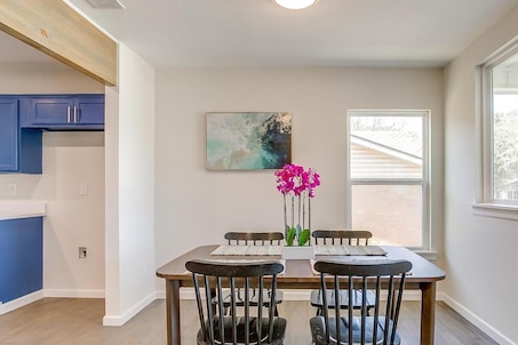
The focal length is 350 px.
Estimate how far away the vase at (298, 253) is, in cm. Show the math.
Opposite edges: (281, 252), (314, 252)
Real size ≈ 20.5 cm
Apparent size = 314 - 281 = 33 px
Distance from the camera = focal length × real size / apparent size = 350 × 20.5 / 33 = 217.4 cm
